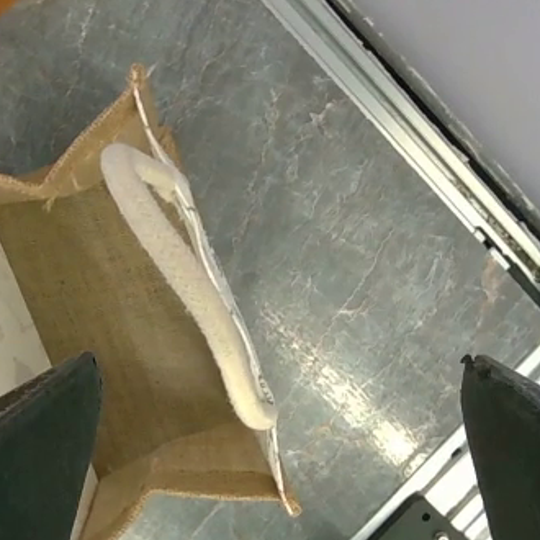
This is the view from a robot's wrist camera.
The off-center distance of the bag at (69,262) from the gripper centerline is fourteen centimetres to the left.
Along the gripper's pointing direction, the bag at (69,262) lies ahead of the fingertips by twenty-one centimetres.
